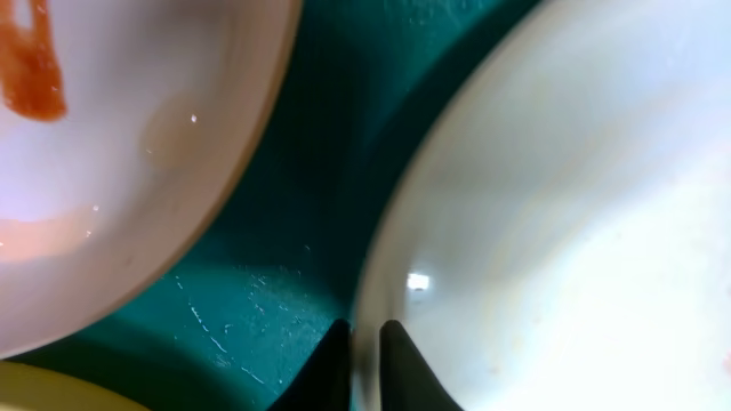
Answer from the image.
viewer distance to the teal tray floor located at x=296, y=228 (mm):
92
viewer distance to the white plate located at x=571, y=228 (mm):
97
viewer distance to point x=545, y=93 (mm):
84
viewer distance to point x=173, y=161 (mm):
76
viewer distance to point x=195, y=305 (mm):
98
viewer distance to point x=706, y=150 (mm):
91
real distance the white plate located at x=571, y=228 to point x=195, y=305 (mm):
101
